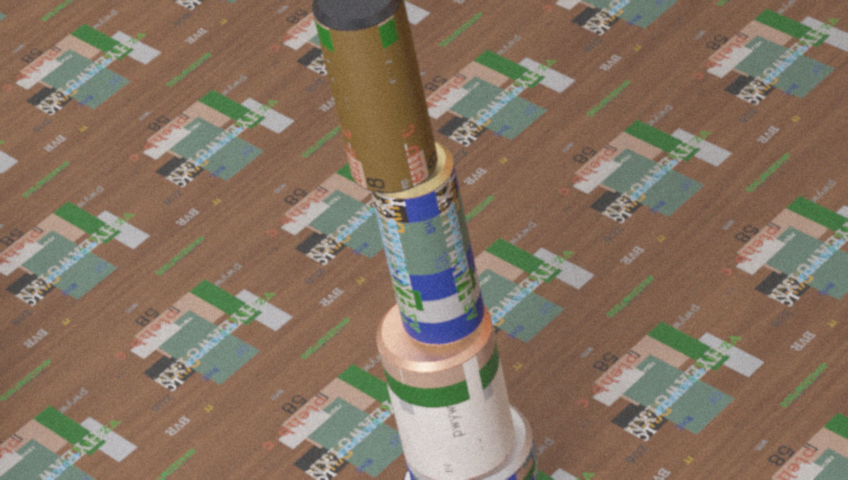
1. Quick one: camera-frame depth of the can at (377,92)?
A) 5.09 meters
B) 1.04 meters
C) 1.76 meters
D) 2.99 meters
C) 1.76 meters
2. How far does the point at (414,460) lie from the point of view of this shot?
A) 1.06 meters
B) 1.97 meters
B) 1.97 meters
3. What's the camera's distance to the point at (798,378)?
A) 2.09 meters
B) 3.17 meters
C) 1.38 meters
A) 2.09 meters
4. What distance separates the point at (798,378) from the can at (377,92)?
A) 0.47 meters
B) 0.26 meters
A) 0.47 meters
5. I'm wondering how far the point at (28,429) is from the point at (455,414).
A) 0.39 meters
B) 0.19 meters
A) 0.39 meters
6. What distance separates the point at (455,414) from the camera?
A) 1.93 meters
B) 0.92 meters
A) 1.93 meters
